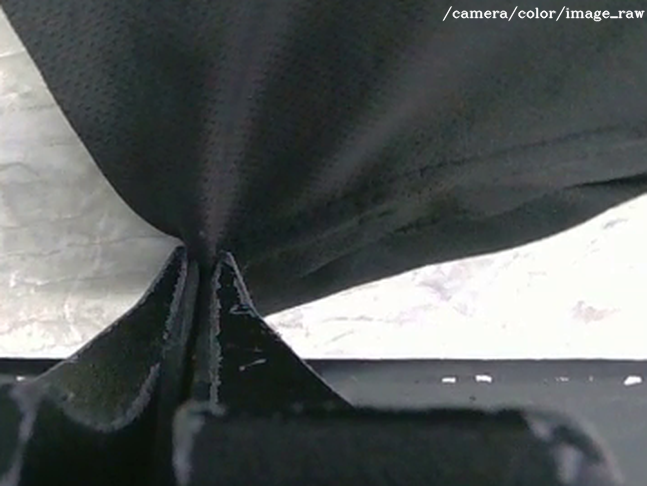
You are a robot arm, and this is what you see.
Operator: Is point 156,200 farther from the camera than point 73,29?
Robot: Yes
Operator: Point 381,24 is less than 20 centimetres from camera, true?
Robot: Yes
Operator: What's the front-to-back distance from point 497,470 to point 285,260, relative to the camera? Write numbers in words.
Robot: Twelve centimetres
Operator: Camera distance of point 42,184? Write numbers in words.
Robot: Thirteen centimetres
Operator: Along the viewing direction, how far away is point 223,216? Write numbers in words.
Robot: Fourteen centimetres
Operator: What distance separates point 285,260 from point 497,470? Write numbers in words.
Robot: Twelve centimetres
